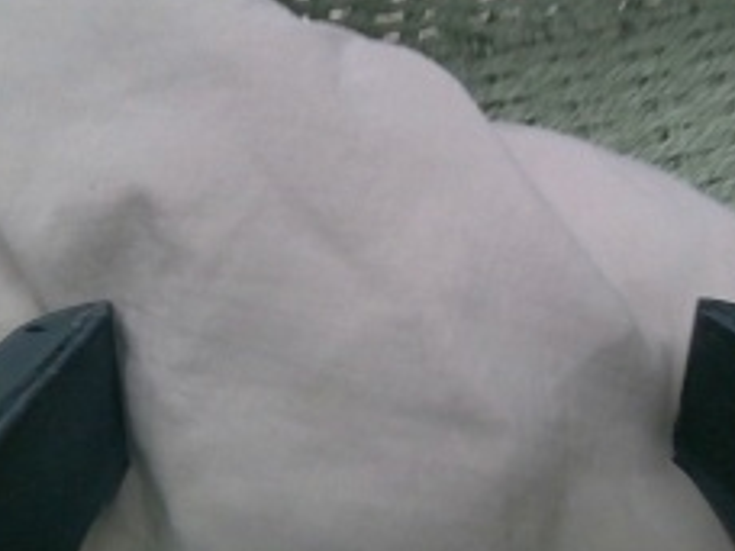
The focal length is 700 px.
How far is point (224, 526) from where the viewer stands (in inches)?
3.25

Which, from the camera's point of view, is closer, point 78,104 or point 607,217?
point 78,104

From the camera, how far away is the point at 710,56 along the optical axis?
0.23 meters

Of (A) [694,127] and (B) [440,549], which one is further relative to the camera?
(A) [694,127]

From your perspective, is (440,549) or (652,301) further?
(652,301)

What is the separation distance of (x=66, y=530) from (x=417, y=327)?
1.92 inches

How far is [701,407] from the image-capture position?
94 millimetres

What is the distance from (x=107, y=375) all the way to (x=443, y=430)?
0.04 m

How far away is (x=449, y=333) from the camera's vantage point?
0.09m

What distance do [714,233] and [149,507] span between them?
0.10m

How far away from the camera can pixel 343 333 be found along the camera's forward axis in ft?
0.30

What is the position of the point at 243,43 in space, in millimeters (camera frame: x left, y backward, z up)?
(18, -103, 34)

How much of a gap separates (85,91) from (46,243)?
0.074 ft

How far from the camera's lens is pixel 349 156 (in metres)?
0.10

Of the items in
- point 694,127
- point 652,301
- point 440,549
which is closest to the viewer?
point 440,549

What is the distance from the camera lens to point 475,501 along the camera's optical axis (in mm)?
86

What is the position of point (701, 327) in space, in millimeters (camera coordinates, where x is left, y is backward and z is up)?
(-44, -94, -7)

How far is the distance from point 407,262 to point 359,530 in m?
0.04

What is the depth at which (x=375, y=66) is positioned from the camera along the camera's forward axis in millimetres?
112

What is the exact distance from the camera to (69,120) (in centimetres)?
9.5

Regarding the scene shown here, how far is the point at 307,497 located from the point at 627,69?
19.4 cm

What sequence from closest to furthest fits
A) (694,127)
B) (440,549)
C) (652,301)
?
(440,549), (652,301), (694,127)

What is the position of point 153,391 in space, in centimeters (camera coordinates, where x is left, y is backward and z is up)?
(2.8, -8.9, -1.5)
